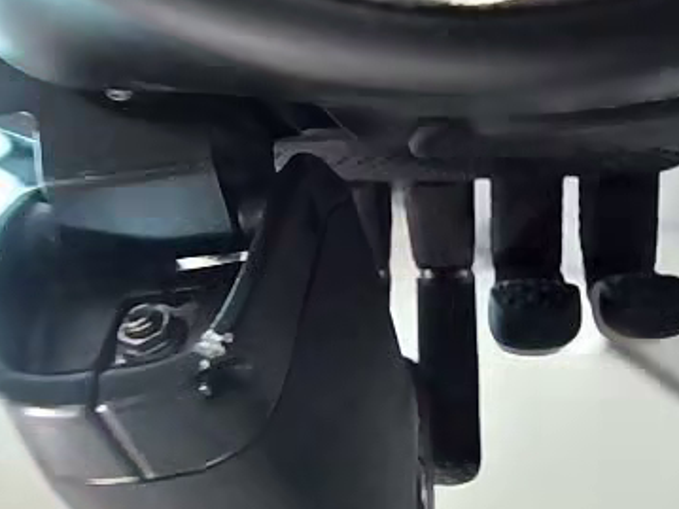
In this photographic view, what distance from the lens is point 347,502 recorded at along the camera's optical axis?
6.7cm

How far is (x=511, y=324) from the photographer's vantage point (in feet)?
0.431

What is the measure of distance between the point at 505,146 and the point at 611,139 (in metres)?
0.013

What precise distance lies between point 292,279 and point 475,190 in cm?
9.1

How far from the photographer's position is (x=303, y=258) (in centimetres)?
6.5

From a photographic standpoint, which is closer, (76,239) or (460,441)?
(76,239)

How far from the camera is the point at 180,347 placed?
0.180 feet

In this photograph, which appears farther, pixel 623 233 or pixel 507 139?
pixel 623 233

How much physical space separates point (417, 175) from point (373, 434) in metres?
0.041

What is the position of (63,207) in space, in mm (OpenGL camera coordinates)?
(-29, 5, -65)

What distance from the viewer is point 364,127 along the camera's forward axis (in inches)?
2.58

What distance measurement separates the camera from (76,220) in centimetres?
6.6

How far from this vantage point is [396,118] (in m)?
0.063

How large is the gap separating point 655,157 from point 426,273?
6.4 centimetres

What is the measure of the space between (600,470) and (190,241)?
1291 millimetres

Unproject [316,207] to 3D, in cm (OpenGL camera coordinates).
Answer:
(-0.3, 0.6, -6.9)

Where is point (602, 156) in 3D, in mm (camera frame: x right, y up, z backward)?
(37, 14, -76)

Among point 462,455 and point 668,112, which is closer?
point 668,112

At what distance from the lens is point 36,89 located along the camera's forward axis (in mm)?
66

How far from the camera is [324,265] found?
0.223 ft
